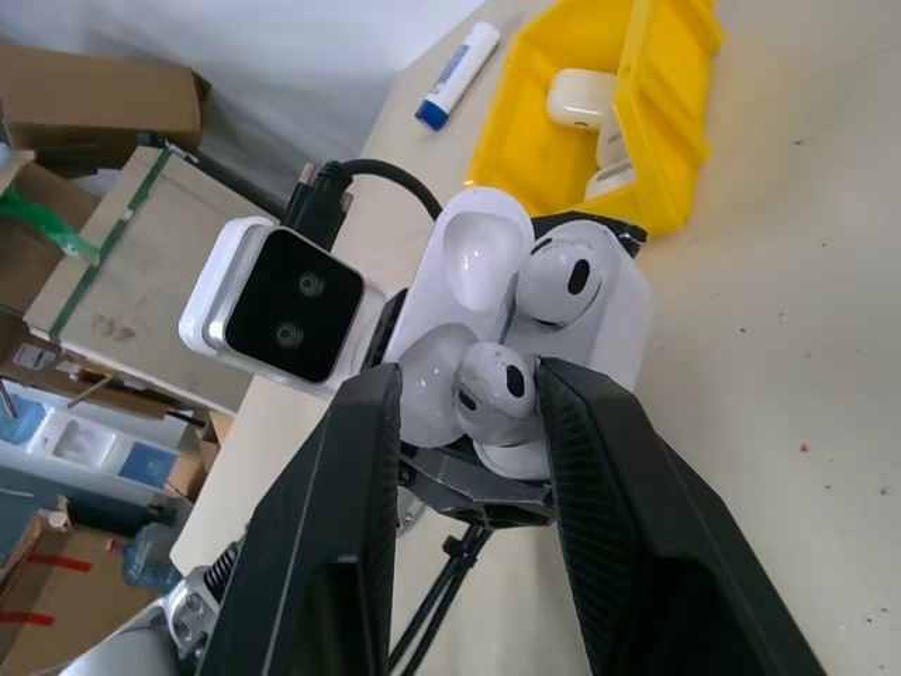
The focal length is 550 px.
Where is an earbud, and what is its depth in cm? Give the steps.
Pixel: (558, 285)
Endpoints: (535, 319), (584, 239)
Size in pixels = √((584 − 535)² + (319 − 239)²) = 94 px
Actual size ≈ 1.9 cm
Distance from the camera = focal length × actual size / size in pixels = 550 × 1.9 / 94 = 11.1 cm
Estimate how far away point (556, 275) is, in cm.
10.9
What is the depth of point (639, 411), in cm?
7.4
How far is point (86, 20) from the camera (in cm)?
94.7
